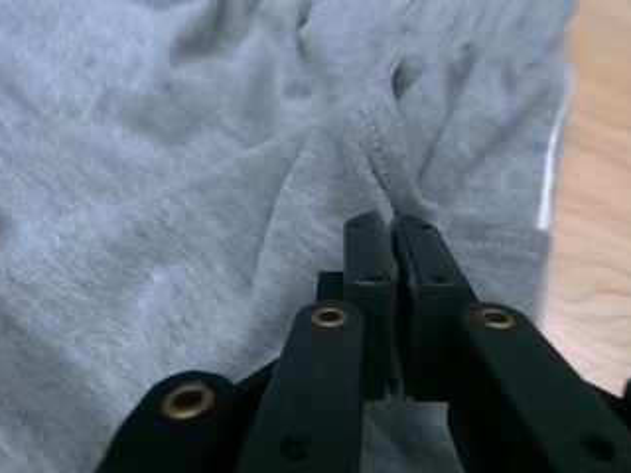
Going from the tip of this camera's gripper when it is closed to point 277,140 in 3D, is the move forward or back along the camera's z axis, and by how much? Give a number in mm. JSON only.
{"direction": "forward", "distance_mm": 23}

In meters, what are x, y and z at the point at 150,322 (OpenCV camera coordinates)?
(-0.039, 0.020, 0.105)

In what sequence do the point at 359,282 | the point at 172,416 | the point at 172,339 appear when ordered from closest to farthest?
1. the point at 172,416
2. the point at 359,282
3. the point at 172,339

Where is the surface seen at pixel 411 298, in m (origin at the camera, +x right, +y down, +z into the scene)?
(0.019, 0.012, 0.081)

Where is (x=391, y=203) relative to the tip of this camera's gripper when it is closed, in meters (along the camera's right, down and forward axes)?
(0.004, -0.018, 0.012)

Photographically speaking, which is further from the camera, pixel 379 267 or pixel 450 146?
pixel 450 146

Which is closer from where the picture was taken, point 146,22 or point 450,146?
point 450,146

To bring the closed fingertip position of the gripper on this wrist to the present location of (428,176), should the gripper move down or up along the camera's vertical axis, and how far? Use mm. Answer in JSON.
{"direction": "up", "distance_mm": 27}

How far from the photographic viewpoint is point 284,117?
0.142 metres

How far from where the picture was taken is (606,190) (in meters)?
0.136

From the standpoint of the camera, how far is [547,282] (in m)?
0.120

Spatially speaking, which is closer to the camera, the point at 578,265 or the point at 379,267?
the point at 379,267

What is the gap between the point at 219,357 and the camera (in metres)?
0.100

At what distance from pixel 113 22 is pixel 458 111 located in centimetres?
12.7

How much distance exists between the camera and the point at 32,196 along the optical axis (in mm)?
125

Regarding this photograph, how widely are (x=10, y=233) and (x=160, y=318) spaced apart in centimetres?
4.9

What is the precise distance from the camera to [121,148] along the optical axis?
0.135m

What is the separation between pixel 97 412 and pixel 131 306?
0.024 metres

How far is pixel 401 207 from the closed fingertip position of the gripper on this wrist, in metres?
0.022

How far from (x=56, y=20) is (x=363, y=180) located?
12.9 cm

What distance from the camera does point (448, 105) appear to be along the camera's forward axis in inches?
5.62

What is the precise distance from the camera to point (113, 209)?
0.122 meters

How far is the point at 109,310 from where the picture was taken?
0.107 metres

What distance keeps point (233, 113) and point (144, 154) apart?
0.031 m

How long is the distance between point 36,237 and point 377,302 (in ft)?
0.305

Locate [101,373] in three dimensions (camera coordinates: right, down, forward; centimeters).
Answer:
(-4.8, 3.1, 10.1)

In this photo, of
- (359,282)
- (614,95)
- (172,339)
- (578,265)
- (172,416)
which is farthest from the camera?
(614,95)
